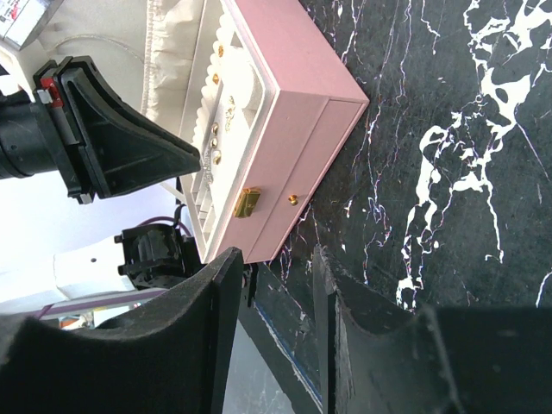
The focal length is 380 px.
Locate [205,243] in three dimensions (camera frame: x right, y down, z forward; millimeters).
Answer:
(-77, 40, 415)

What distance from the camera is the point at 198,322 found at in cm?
8.6

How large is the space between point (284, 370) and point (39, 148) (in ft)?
1.09

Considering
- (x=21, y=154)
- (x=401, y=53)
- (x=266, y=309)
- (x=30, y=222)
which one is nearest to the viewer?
(x=401, y=53)

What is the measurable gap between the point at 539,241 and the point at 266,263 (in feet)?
1.06

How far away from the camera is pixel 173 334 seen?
6.9 centimetres

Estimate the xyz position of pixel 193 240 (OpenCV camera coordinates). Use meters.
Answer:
(-0.119, 0.048, 0.551)

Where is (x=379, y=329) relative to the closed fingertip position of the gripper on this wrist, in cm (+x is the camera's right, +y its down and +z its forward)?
(1.8, 0.2, -8.5)

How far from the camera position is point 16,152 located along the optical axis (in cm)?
28.1

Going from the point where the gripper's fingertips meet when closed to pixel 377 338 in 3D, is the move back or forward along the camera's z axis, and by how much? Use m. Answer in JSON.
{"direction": "back", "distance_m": 0.105}

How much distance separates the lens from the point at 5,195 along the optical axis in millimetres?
702

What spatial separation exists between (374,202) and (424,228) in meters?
0.05

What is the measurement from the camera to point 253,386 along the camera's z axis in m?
0.53

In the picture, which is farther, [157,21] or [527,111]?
[157,21]

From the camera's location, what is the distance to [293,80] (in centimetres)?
25.8

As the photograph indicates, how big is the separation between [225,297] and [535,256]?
15.8 centimetres

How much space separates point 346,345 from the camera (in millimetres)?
68

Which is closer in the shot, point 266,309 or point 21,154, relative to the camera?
point 21,154

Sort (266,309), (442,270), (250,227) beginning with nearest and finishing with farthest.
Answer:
(442,270)
(250,227)
(266,309)

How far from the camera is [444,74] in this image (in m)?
0.22

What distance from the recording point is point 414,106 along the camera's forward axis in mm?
244

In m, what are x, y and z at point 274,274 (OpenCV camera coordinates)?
(-0.001, 0.081, 0.446)

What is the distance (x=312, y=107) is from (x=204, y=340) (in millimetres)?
207

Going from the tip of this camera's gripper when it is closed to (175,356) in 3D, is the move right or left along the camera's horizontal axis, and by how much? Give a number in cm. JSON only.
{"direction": "left", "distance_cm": 1.8}

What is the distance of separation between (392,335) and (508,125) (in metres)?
0.19

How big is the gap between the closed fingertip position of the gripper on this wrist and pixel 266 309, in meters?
0.34

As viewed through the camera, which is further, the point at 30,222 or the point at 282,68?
the point at 30,222
